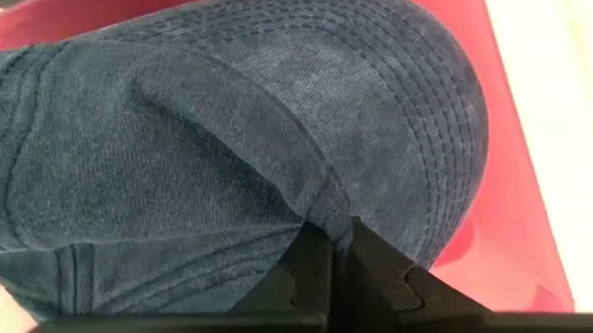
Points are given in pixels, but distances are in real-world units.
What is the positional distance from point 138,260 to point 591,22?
22.1 cm

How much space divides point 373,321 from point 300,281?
1.5cm

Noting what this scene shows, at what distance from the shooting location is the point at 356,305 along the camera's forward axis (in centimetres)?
8.0

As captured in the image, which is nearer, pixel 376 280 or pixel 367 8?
pixel 376 280

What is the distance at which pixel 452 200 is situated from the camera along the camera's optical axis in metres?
0.127

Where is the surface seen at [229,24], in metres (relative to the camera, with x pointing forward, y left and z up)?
(0.113, 0.019, 0.040)

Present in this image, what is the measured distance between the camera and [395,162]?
11.3cm

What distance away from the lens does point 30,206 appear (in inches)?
4.06

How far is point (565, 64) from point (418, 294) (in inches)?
7.24

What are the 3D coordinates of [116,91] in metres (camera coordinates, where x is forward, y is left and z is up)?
(0.101, 0.045, 0.019)

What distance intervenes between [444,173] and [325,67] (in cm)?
5.0

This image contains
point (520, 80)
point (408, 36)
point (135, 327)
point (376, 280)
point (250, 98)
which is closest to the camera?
point (135, 327)

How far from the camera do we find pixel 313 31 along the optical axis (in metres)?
0.113

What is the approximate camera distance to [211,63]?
0.330ft

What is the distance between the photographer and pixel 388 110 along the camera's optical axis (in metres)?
0.112

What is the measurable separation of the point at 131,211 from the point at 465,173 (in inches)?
3.94

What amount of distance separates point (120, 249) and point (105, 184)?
24mm

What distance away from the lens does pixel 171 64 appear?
10.0 centimetres

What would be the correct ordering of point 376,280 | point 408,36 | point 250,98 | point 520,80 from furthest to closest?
point 520,80 → point 408,36 → point 250,98 → point 376,280

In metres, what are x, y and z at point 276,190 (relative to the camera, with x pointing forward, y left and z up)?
(0.105, 0.005, -0.006)

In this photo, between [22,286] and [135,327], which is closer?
[135,327]

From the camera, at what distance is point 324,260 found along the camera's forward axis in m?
0.078

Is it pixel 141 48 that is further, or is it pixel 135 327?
pixel 141 48
